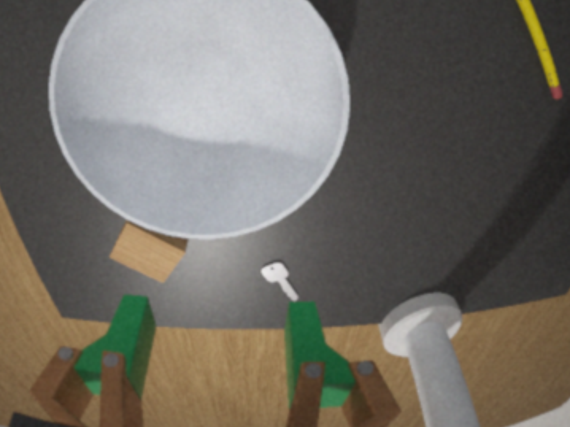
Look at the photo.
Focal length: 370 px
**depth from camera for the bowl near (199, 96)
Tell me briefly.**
The depth is 21.2 centimeters.

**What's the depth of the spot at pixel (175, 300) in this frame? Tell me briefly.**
I'd estimate 32.9 centimeters.

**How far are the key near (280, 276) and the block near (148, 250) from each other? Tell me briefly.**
Around 12.2 centimeters.

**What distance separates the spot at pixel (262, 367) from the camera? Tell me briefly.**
Roughly 206.7 centimeters.

